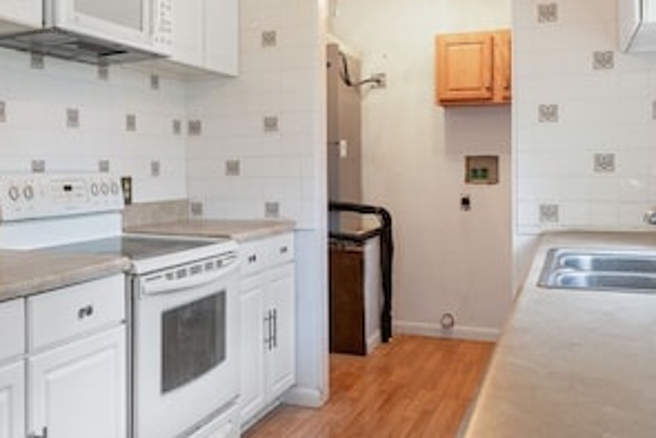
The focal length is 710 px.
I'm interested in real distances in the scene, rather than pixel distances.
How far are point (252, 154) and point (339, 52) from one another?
4.24 ft

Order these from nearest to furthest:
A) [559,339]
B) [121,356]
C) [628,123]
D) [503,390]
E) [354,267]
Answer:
[503,390]
[559,339]
[121,356]
[628,123]
[354,267]

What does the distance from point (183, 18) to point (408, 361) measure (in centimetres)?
243

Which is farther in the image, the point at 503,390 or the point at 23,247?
the point at 23,247

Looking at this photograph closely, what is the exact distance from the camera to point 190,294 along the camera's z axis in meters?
2.41

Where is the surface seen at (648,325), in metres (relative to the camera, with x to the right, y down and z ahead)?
(0.52, 0.17, 1.27)

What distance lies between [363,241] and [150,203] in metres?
1.53

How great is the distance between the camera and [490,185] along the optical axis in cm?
484

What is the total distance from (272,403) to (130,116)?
1.46m

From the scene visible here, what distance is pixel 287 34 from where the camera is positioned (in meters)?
3.45

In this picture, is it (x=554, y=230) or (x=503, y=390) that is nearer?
(x=503, y=390)

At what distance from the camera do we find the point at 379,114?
502 centimetres

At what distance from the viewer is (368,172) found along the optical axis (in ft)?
16.7

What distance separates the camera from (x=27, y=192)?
2374mm

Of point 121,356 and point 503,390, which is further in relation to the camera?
point 121,356

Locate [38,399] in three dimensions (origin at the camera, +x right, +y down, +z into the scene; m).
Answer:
(-0.72, 0.45, 1.73)

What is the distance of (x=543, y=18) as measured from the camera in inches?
122

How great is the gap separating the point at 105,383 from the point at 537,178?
2.00m

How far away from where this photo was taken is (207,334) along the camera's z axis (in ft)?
8.34

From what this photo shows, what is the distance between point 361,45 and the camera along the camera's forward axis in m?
5.02

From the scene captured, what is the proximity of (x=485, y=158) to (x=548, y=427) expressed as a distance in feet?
13.8

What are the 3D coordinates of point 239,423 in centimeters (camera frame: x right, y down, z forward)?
(-36, 80, 284)

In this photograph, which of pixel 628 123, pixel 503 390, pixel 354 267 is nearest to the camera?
pixel 503 390
